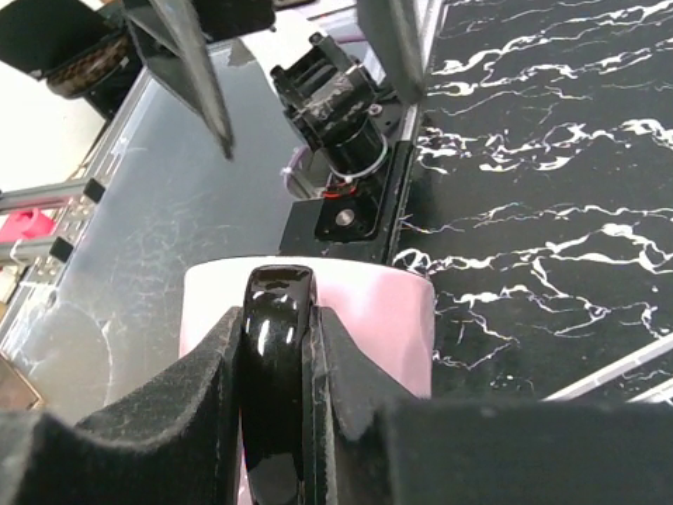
Input: What distance separates pixel (451, 252) from the camera?
Output: 495 mm
Input: What distance separates pixel (24, 58) from the camera?
Output: 1406 mm
Input: What distance separates pixel (139, 161) from the camera?
Output: 837 mm
Input: What distance separates pixel (302, 41) from the camera?
Output: 492 mm
Input: What distance separates pixel (107, 289) from the camera?
Output: 697 mm
Input: What distance separates pixel (280, 473) from the camera?
Output: 119 mm
Input: Depth of pixel (205, 154) from the viewer?
Output: 764 mm
Input: For the log: distance between pixel (280, 473) and pixel (24, 58)?
Output: 1620 mm
